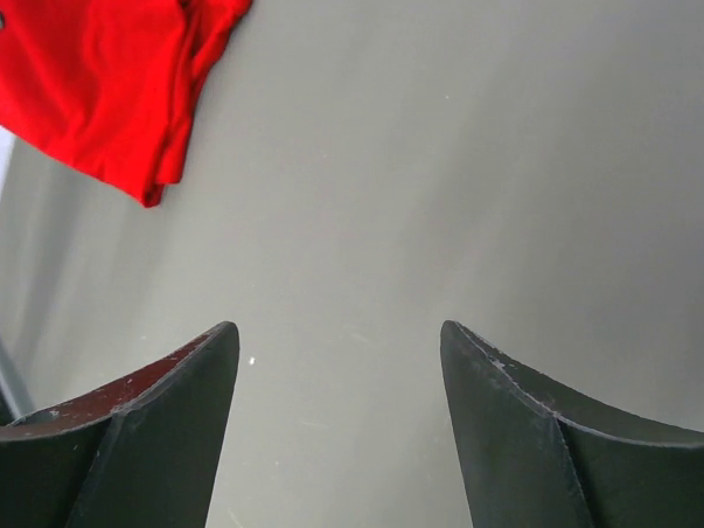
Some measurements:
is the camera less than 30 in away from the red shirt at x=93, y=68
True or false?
True
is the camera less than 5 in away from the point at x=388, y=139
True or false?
False
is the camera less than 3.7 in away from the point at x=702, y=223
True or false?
False
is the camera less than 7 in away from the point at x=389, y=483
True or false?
False
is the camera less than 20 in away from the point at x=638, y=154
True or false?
True
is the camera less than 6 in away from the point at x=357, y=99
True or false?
False
